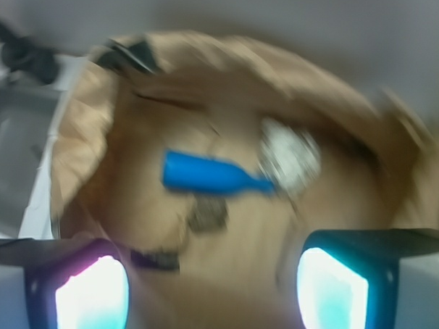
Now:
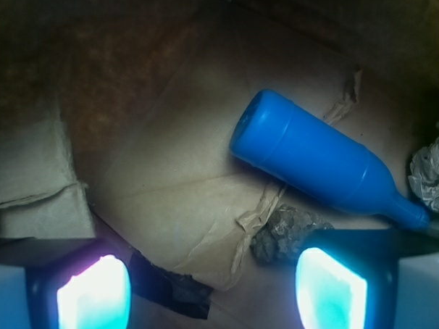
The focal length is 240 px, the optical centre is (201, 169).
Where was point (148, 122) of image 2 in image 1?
[116, 178]
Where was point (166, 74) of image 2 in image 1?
[119, 149]
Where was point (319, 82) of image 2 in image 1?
[200, 129]
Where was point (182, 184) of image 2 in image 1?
[145, 205]
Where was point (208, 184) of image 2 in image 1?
[158, 201]
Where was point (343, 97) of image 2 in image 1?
[215, 133]
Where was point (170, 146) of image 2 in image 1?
[132, 187]
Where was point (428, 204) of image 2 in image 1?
[273, 176]
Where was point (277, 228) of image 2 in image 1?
[197, 212]
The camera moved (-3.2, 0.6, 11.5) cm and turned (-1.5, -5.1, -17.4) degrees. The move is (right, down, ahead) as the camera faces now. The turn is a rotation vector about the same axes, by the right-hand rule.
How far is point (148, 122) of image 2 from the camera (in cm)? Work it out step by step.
Same point in image 1: (116, 178)
Lens distortion: small
With the camera's turn undone = (116, 178) rotated by (1.5, 5.1, 17.4) degrees = (141, 150)
Parallax in y = 150 - 122 = 28 px
Pixels from centre = 150 - 169 = -19 px
Depth = (focal length × move down - pixels from centre × move ahead) / parallax = (240 × 0.6 - (-19) × 11.5) / 28 = (144 - (-218.5)) / 28 = 362.5 / 28 = 12.9 cm
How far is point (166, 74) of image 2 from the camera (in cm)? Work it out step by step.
Same point in image 1: (119, 149)
Lens distortion: small
With the camera's turn undone = (119, 149) rotated by (1.5, 5.1, 17.4) degrees = (152, 123)
Parallax in y = 123 - 74 = 49 px
Pixels from centre = 123 - 169 = -46 px
Depth = (focal length × move down - pixels from centre × move ahead) / parallax = (240 × 0.6 - (-46) × 11.5) / 49 = (144 - (-529)) / 49 = 673 / 49 = 13.7 cm
